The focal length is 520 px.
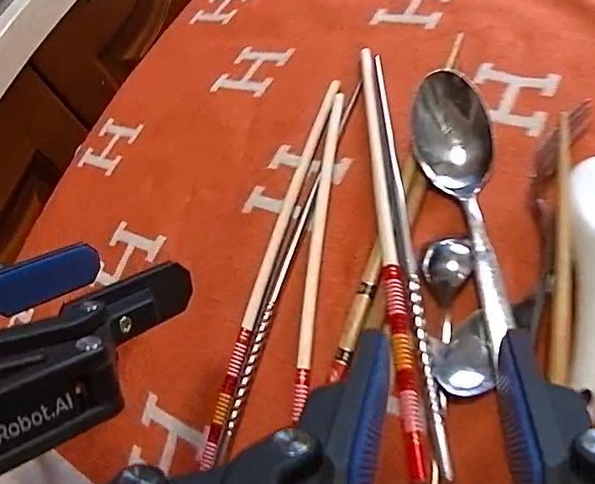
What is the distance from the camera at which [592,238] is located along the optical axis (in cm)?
17.2

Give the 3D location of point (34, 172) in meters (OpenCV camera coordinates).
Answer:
(-0.258, -0.059, 0.446)

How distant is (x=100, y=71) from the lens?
48.3 centimetres

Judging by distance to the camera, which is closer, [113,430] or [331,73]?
[113,430]

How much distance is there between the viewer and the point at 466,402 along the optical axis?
18.6 cm

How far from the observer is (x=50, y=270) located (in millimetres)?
206

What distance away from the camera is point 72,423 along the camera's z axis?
11.8cm

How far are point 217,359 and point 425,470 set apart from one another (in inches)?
4.44

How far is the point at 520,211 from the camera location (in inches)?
8.34

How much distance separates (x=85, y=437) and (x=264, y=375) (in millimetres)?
120

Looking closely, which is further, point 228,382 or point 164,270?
point 228,382

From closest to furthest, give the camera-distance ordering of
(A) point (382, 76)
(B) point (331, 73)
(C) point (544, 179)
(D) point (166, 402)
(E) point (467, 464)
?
(E) point (467, 464) → (C) point (544, 179) → (D) point (166, 402) → (A) point (382, 76) → (B) point (331, 73)

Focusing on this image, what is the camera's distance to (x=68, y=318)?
13.7 centimetres

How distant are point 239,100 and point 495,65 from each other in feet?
0.53

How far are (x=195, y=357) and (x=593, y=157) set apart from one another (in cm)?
21.1

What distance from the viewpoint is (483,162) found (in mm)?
225

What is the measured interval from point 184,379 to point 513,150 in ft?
0.64

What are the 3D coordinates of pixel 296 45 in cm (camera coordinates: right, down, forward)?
(-0.5, -13.1, 33.2)

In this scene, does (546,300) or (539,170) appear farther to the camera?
(539,170)

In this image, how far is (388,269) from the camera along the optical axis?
21.3 cm

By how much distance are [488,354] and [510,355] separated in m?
0.09

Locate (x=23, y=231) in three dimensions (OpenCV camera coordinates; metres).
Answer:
(-0.272, -0.006, 0.449)

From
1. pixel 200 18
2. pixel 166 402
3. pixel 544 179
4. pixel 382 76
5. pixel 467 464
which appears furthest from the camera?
pixel 200 18
